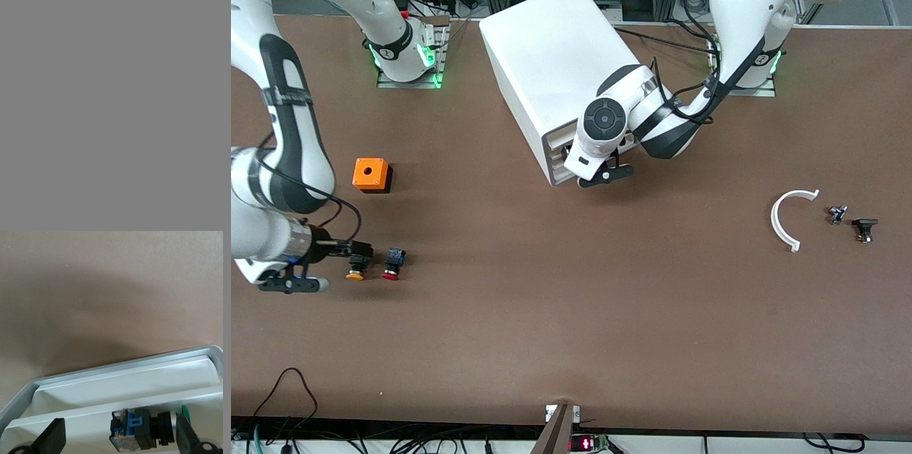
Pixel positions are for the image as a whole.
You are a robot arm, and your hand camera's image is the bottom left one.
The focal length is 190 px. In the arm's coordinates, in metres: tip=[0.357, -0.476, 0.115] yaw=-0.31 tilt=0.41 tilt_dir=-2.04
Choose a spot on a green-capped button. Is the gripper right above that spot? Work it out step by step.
Green-capped button: at (144, 429)
Where the gripper would land: (122, 421)
Error right in the image ≈ 0.020 m
Error up in the image ≈ -0.011 m
Image right, in the arm's axes = (cos(yaw), sin(yaw)) = (cos(-0.31), sin(-0.31)) = (0.952, -0.305)
Image up, in the arm's axes = (-sin(yaw), cos(yaw)) = (0.305, 0.952)
Move = error right × image right + error up × image up = 0.020 × (0.952, -0.305) + (-0.011) × (0.305, 0.952) = (0.016, -0.017) m
Target = tip + move = (0.357, -0.476) + (0.016, -0.017) = (0.373, -0.493) m
Length of the move = √(0.016² + (-0.017)²) = 0.023 m
Lined up (within 0.02 m)? 0.023 ≥ 0.02, so no
